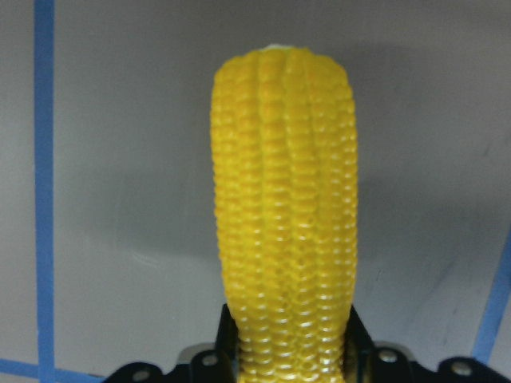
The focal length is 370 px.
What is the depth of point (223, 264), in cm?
12.4
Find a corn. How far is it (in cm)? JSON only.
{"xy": [284, 132], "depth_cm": 10.7}
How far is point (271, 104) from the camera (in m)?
0.11
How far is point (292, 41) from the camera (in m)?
0.17
